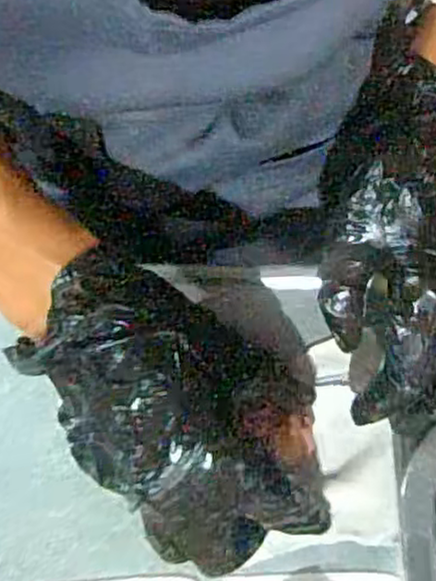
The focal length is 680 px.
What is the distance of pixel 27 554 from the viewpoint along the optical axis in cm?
36.1

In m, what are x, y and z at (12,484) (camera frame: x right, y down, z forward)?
(-0.096, 0.089, 0.366)

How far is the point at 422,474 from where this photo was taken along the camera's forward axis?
30.8 cm

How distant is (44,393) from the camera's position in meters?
0.37

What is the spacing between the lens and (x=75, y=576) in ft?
1.17

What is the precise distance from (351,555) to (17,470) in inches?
6.56

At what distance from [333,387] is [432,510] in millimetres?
74

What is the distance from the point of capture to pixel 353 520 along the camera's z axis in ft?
1.11

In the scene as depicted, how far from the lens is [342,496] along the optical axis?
0.34 m

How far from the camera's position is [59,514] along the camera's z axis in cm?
36.2

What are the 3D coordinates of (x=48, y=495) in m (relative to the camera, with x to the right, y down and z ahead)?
(-0.078, 0.094, 0.364)

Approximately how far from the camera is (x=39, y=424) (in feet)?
1.21

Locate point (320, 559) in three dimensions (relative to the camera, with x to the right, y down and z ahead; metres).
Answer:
(0.051, 0.123, 0.342)

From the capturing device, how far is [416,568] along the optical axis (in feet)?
0.98
